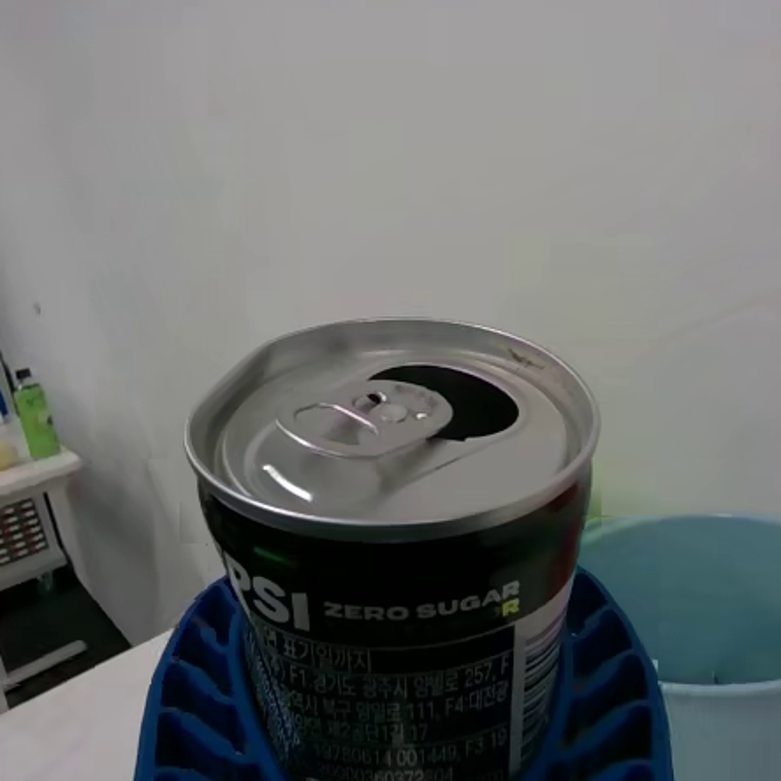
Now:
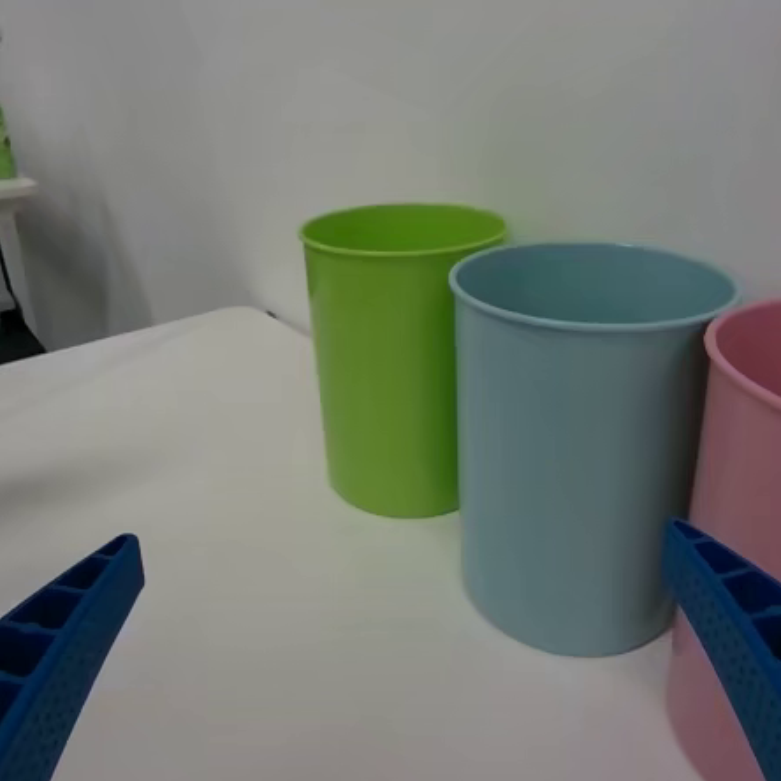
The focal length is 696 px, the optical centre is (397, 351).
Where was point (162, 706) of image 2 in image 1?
out of view
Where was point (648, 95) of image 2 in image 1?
[697, 351]
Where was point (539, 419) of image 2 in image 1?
out of view
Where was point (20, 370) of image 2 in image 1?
[70, 691]
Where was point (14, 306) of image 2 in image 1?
[66, 562]
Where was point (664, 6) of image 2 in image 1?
[692, 265]
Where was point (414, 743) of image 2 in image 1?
out of view
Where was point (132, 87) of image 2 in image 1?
[163, 356]
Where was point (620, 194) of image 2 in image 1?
[690, 450]
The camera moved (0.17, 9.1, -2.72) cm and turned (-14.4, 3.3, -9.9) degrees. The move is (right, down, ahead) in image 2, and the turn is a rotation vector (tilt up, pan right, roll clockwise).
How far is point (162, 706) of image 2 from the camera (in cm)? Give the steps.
In image 1: out of view, so can't triangulate
Depth ≈ 39.9 cm
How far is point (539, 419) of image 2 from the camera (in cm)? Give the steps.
In image 1: out of view, so can't triangulate
Depth ≈ 36.5 cm
